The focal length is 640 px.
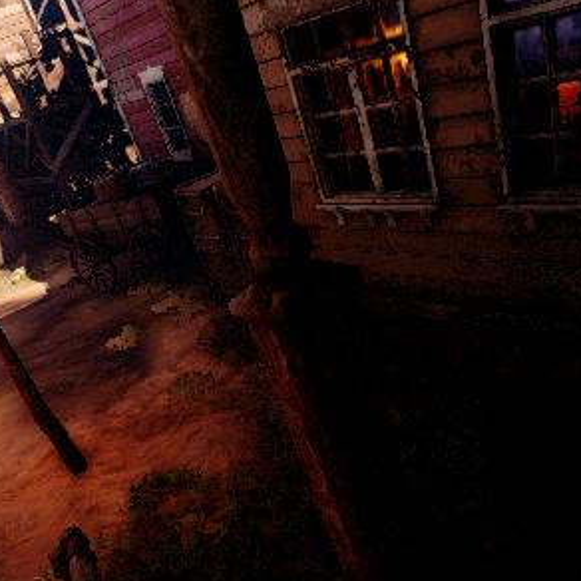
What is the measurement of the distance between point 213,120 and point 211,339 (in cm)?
659

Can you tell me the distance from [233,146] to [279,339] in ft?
2.03

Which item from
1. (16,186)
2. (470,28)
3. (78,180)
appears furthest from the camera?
(78,180)

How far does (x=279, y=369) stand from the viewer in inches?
90.2

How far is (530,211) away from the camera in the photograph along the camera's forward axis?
4.50 m

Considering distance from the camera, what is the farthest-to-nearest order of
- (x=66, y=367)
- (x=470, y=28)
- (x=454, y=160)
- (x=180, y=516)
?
(x=66, y=367), (x=180, y=516), (x=454, y=160), (x=470, y=28)

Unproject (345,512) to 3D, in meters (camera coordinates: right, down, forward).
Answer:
(0.22, 0.90, 2.43)

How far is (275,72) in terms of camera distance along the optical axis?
6.06 m

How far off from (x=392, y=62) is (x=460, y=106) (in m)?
3.78

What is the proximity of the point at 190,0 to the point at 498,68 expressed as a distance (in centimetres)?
301

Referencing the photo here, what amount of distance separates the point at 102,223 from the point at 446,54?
29.8 ft

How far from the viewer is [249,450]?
6193 millimetres

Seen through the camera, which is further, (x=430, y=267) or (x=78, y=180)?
(x=78, y=180)

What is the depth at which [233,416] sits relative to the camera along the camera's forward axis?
6.96m

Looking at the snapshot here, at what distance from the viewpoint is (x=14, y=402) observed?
30.7 ft

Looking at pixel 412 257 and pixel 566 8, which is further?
pixel 412 257

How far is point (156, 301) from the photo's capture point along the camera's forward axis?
38.2ft

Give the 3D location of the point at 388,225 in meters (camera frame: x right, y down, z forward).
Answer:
(0.85, -0.50, 5.74)

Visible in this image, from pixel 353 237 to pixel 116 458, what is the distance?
3.51 meters

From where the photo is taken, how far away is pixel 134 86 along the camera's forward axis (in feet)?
46.9

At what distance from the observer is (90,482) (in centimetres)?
659

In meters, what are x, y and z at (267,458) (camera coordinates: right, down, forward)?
(-0.23, 1.65, 5.99)
